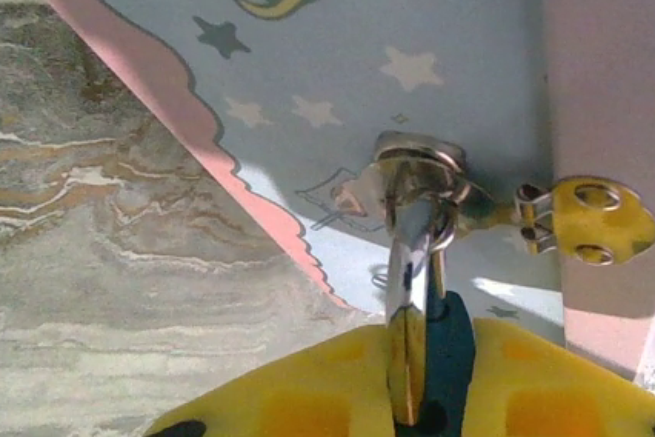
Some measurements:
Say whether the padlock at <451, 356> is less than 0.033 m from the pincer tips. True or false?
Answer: true
